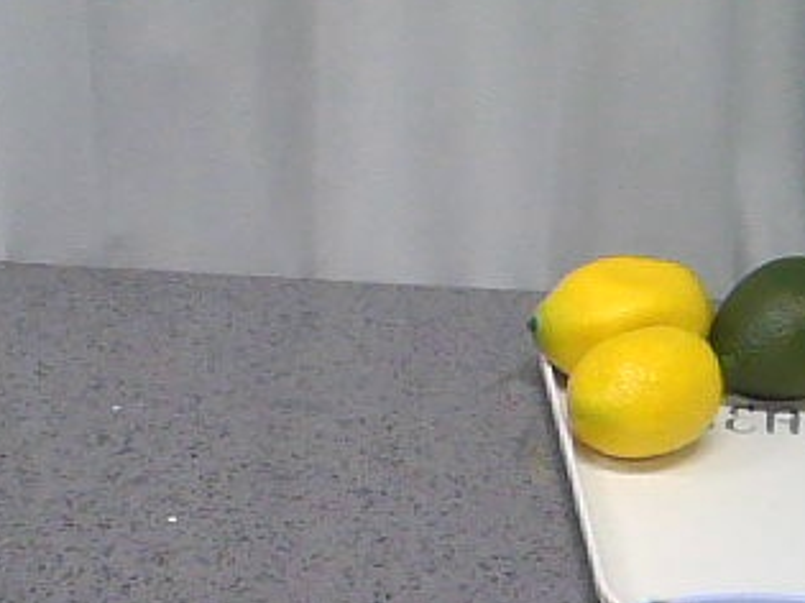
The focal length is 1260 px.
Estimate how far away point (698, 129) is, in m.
0.689
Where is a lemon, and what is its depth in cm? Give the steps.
Location: (612, 295)
Endpoints: (533, 329), (700, 284)
Apparent span = √((700 − 533)² + (329 − 284)²) = 173 px
Physical span ≈ 7.9 cm
Distance = focal length × physical span / apparent span = 1260 × 7.9 / 173 = 57.5 cm
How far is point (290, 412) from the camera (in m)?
0.587
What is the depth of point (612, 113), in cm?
68.4
